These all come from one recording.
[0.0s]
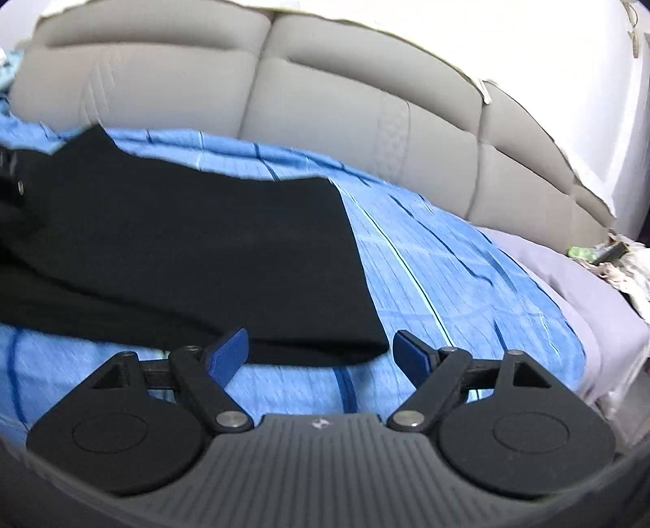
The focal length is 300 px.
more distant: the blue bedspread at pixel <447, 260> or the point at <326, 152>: The point at <326, 152>.
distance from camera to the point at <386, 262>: 28.5 cm.
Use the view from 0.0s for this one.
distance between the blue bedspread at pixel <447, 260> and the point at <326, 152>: 37.6 cm.
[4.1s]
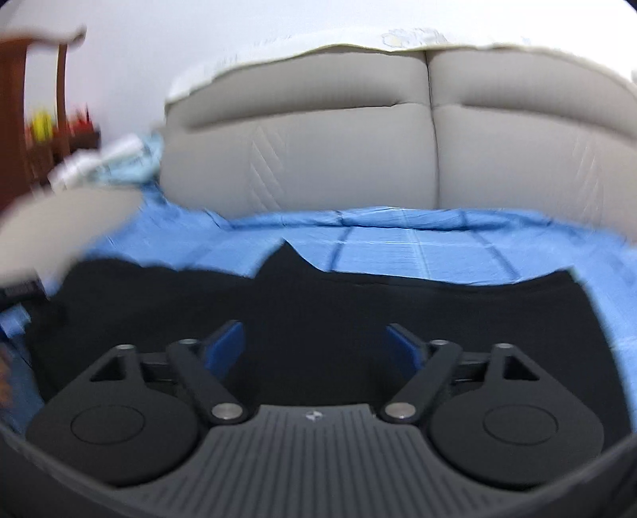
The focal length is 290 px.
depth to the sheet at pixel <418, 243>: 38.7 cm.
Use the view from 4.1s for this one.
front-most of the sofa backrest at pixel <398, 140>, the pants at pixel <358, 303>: The pants.
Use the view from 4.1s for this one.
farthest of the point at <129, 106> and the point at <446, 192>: The point at <129, 106>.
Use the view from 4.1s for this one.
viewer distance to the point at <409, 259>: 34.2 cm.
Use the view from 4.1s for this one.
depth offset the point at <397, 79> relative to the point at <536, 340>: 35.1 cm.
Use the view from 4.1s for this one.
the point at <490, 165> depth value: 47.1 cm.
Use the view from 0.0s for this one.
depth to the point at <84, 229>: 16.5 cm.
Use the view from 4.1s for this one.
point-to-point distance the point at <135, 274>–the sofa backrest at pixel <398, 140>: 49.1 cm.
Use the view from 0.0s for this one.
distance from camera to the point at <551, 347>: 26.7 cm.
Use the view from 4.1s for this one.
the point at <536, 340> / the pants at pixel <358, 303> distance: 15.1 cm.
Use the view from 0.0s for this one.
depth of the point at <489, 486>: 3.4 cm.
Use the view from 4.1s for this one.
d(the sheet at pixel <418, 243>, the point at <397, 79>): 36.7 cm.
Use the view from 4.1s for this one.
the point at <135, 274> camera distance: 31.6 cm.
